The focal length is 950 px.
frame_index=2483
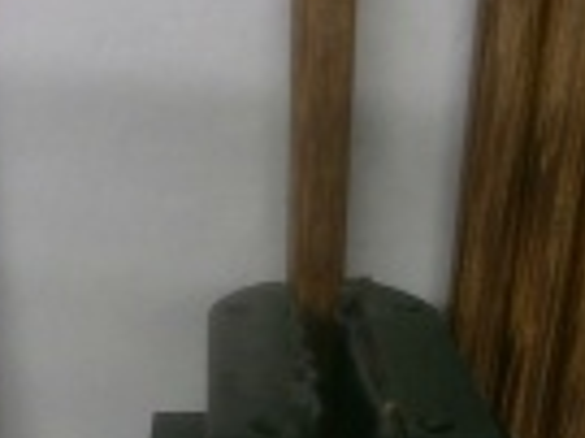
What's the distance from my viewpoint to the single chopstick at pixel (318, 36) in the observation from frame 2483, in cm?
10.4 cm
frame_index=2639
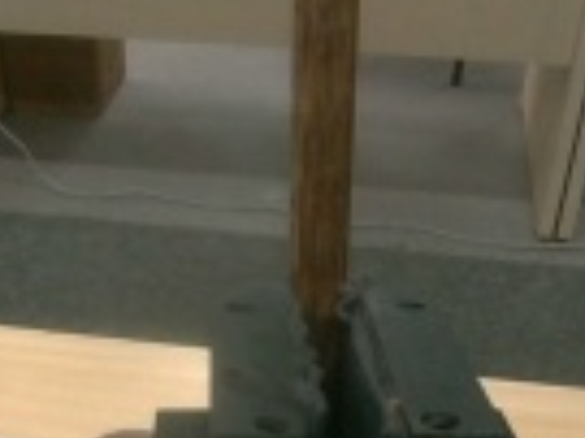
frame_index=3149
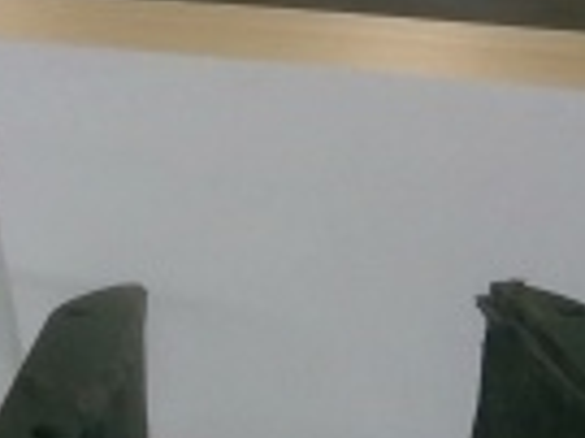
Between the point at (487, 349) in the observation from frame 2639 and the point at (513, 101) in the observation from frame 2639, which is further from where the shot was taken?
the point at (513, 101) in the observation from frame 2639
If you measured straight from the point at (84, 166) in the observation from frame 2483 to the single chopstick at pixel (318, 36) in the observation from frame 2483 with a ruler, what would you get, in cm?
3.0 cm
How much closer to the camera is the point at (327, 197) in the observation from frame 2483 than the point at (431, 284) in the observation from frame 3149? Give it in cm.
16.5 cm
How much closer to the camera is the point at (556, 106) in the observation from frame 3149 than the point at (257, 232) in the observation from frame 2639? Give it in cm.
136.9 cm
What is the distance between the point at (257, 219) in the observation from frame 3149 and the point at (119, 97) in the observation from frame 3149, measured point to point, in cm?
9.5 cm
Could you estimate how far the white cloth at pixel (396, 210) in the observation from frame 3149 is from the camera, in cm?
30.3 cm
